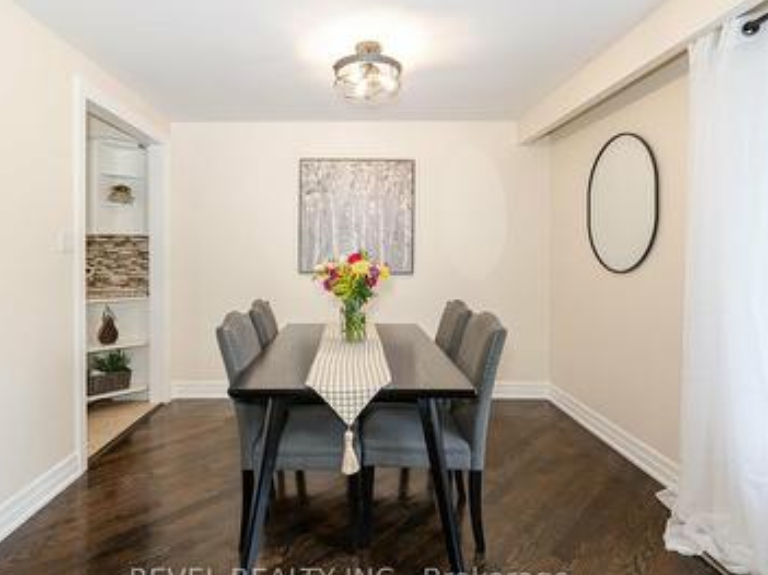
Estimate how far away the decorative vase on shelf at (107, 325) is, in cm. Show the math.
Edge pixels: (109, 307), (100, 344)
True span ~ 29.6 cm
Span in pixels = sqrt((109 - 100)**2 + (344 - 307)**2) = 38 px
Focal length ~ 450 px
Depth = focal length * true span / span in pixels = 450 * 29.6 / 38 = 350.5 cm
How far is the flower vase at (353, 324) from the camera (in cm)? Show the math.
Edge pixels: (352, 301), (355, 342)
True span ~ 22.1 cm
Span in pixels = sqrt((355 - 352)**2 + (342 - 301)**2) = 41 px
Depth = focal length * true span / span in pixels = 450 * 22.1 / 41 = 242.6 cm
